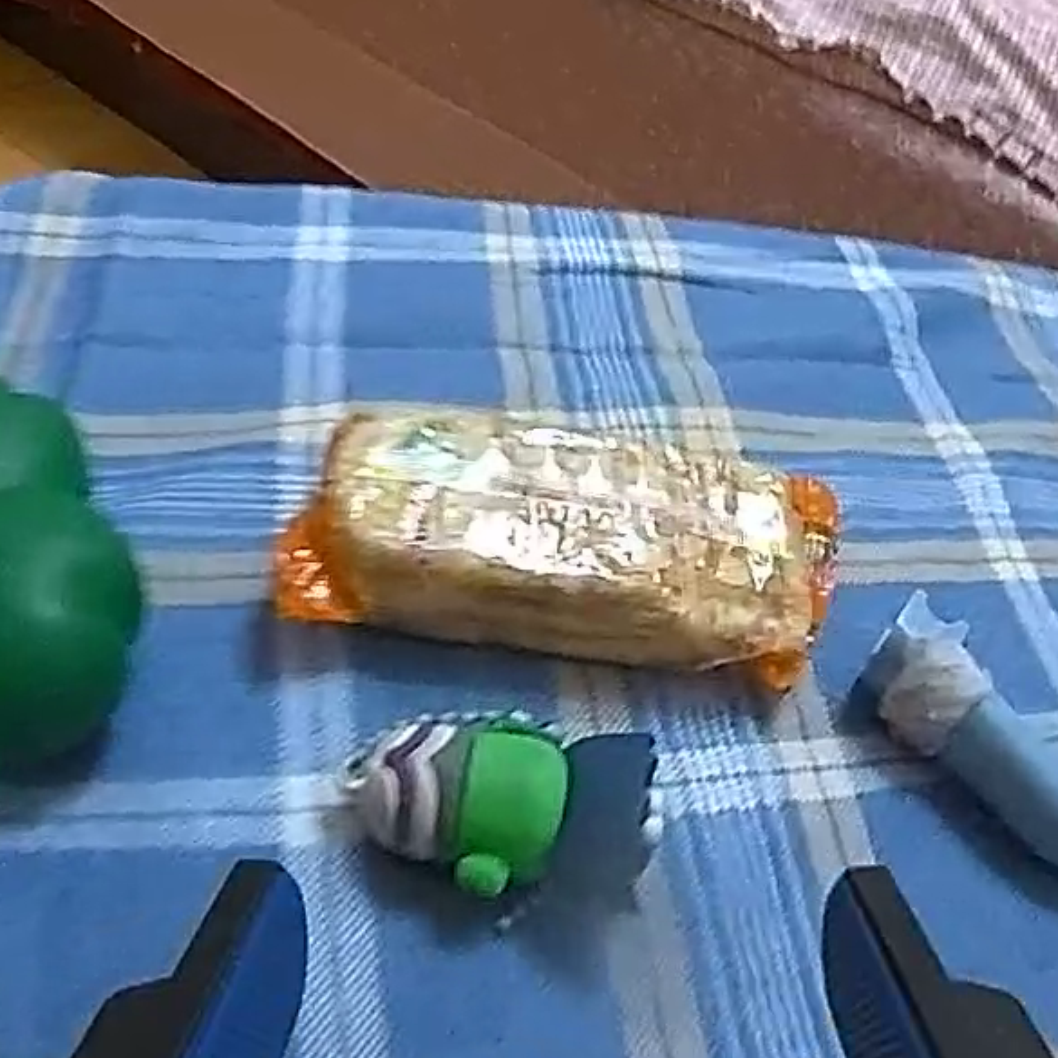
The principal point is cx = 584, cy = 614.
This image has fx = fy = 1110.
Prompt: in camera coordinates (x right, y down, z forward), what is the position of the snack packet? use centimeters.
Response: (-2.0, -1.3, 18.5)

